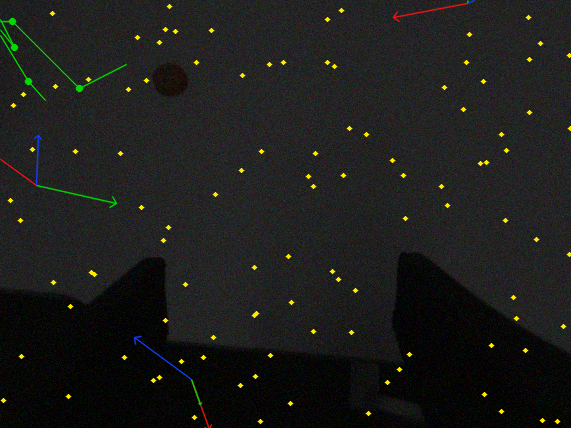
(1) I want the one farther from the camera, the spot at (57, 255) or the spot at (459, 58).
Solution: The spot at (459, 58).
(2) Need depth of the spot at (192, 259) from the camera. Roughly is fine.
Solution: Roughly 0.33m.
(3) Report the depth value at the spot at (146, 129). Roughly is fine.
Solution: Roughly 0.37m.
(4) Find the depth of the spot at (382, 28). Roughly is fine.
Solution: Roughly 0.42m.
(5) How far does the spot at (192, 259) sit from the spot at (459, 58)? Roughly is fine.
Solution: Roughly 0.30m.
